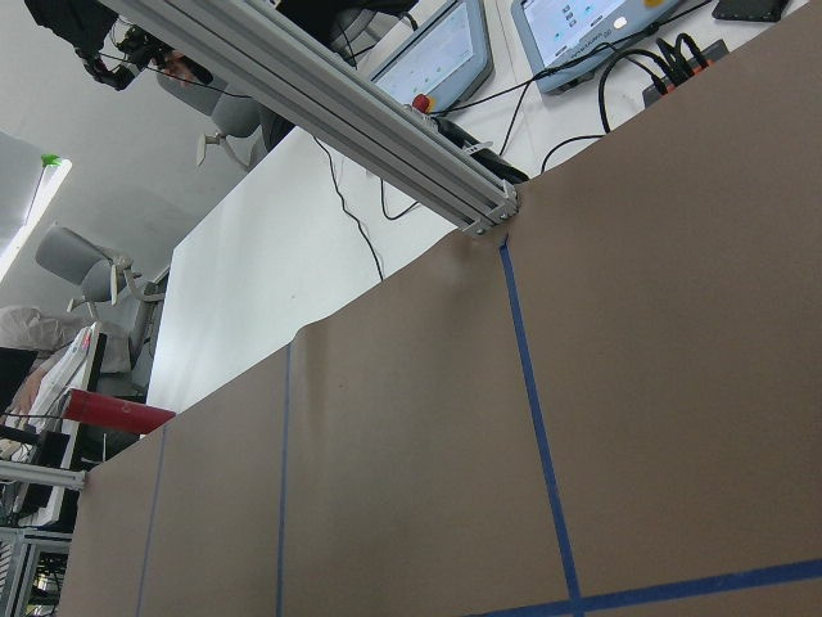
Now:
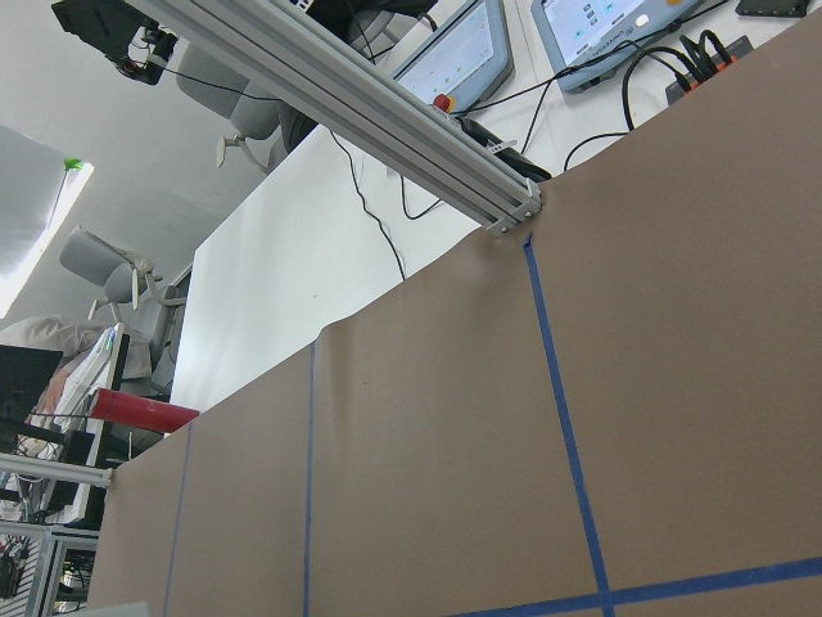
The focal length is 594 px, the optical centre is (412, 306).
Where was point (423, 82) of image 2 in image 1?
[403, 82]
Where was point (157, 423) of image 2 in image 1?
[132, 424]
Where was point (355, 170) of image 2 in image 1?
[334, 169]
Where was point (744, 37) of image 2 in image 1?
[720, 41]
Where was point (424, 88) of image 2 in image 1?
[404, 87]
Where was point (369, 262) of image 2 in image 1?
[347, 263]
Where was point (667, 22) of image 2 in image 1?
[644, 25]
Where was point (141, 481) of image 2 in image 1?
[115, 483]
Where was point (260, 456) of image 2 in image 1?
[234, 459]
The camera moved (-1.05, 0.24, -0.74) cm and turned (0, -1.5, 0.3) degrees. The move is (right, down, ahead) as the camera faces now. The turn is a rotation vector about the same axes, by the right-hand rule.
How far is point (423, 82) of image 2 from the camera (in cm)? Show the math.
Same point in image 1: (403, 82)
Lens distortion: small
Corrected for the turn = (403, 82) rotated by (0, 1.5, -0.3) degrees = (417, 82)
Disparity in x = 417 − 423 = -6 px, too small to triangulate
Estimated depth ≈ 105.8 cm
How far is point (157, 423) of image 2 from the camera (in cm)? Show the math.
Same point in image 1: (132, 424)
Lens distortion: small
Corrected for the turn = (132, 424) rotated by (0, 1.5, -0.3) degrees = (151, 424)
Disparity in x = 151 − 157 = -6 px, too small to triangulate
Estimated depth ≈ 129.7 cm
